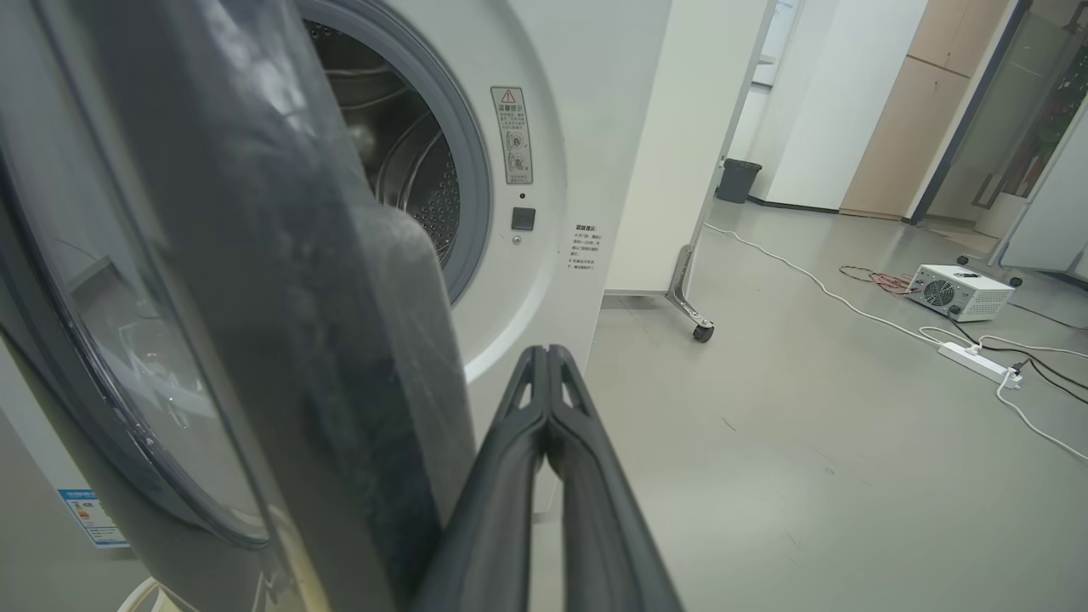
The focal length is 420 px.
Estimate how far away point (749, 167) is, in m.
3.282
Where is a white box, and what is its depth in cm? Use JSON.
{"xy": [957, 292], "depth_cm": 167.1}
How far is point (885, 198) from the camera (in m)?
3.451
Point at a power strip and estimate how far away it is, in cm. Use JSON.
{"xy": [977, 362], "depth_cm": 129.9}
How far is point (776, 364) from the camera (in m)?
1.153
